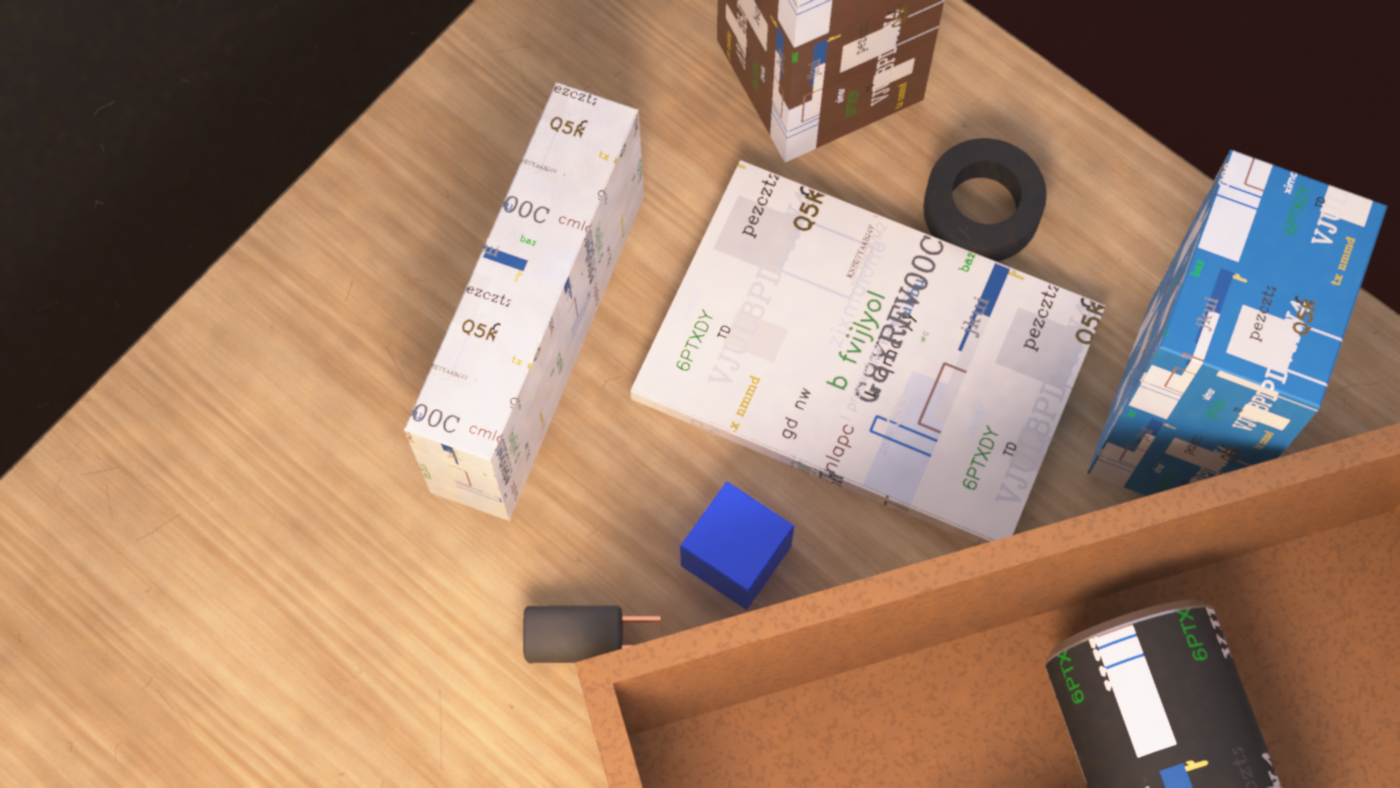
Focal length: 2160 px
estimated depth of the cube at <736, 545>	0.927 m
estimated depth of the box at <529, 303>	0.902 m
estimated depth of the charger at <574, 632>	0.925 m
